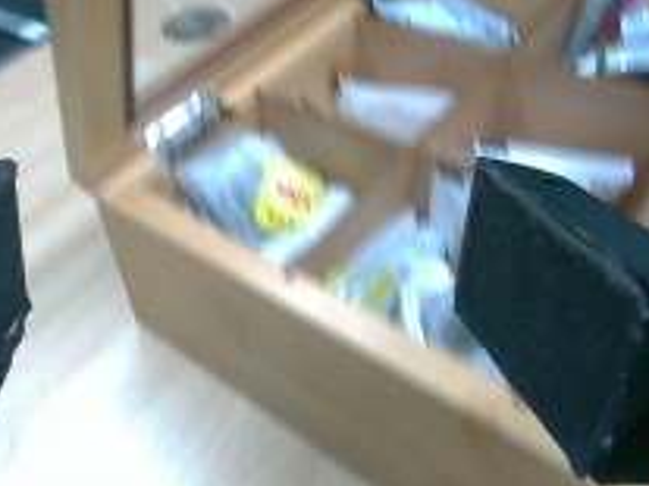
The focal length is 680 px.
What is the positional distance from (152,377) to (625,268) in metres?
0.216

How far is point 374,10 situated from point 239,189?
0.381ft

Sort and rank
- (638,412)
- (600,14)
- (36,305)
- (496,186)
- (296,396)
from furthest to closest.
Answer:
(600,14) > (36,305) > (296,396) > (496,186) > (638,412)

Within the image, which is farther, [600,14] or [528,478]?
[600,14]

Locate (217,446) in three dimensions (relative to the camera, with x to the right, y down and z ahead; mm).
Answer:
(-39, 74, 245)

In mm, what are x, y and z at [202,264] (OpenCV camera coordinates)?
(-39, 7, 215)

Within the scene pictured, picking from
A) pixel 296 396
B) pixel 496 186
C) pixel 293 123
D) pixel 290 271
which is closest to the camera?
pixel 496 186

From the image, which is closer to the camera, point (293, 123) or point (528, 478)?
point (528, 478)

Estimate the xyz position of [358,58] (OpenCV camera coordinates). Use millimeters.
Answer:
(14, -85, 318)

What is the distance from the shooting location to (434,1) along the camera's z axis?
0.341m

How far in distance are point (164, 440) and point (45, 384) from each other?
58 mm

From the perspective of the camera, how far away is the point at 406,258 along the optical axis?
9.30 inches

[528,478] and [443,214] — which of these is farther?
[443,214]

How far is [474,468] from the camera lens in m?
0.188

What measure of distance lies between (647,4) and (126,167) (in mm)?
228

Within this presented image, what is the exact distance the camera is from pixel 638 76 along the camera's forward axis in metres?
0.274

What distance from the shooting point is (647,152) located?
0.268 m

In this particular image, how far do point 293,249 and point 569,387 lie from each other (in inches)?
5.43

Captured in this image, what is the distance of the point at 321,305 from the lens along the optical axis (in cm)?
19.6

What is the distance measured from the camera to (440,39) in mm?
293

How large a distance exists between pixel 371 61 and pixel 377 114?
1.13 inches

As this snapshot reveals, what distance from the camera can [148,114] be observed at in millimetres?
246

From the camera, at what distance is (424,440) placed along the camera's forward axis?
7.67 inches
